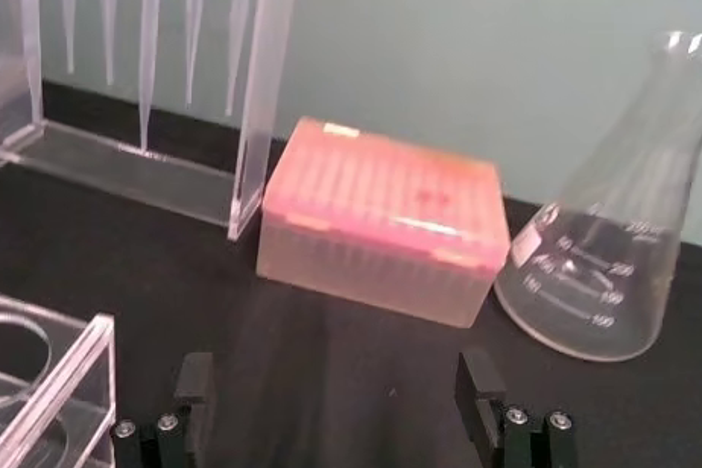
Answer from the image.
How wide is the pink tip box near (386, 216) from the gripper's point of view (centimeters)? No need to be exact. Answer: 12
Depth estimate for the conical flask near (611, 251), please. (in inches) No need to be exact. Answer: 11
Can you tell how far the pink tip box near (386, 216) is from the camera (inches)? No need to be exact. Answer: 11
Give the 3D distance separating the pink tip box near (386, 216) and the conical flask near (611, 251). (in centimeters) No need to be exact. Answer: 10
